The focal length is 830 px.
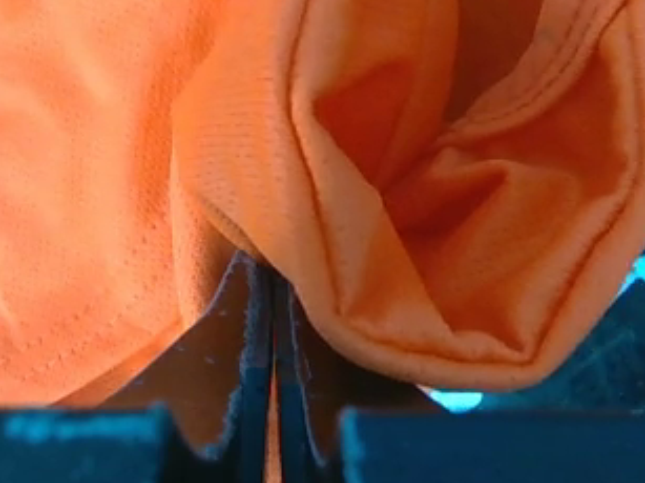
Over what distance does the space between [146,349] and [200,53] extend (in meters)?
0.062

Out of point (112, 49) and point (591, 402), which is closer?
point (112, 49)

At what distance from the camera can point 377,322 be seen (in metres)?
0.106

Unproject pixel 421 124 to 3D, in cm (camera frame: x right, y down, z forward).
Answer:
(1.6, -1.9, 13.5)

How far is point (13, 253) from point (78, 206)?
0.063 ft

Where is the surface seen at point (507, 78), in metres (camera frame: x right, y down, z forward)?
(0.031, -0.027, 0.137)

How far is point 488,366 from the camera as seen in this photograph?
110mm

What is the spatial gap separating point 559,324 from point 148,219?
7.8 centimetres

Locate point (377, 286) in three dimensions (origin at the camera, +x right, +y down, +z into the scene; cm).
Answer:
(0.7, 0.6, 11.0)

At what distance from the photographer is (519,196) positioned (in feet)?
0.426

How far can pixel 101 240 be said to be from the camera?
161mm

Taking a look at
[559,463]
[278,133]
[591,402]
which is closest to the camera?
[559,463]

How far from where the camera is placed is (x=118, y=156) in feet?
0.505

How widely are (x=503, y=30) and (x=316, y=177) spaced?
5.1 centimetres

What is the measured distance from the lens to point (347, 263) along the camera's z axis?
10.9 cm

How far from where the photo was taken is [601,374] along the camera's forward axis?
6.56 inches

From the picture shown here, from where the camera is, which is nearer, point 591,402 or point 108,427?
point 108,427

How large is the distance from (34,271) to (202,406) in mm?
99

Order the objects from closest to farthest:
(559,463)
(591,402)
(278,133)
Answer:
(559,463)
(278,133)
(591,402)

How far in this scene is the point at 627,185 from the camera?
125 millimetres

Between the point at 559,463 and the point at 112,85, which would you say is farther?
the point at 112,85

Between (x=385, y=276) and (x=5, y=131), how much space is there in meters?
0.089

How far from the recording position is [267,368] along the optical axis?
9.4 centimetres
